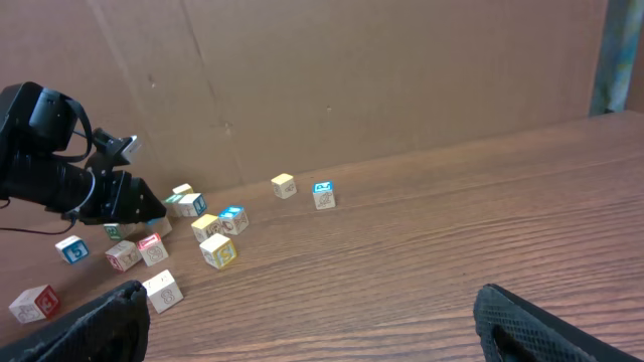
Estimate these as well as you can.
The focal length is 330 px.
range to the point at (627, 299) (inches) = 10.4
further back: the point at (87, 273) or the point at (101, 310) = point at (87, 273)
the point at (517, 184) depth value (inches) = 17.4
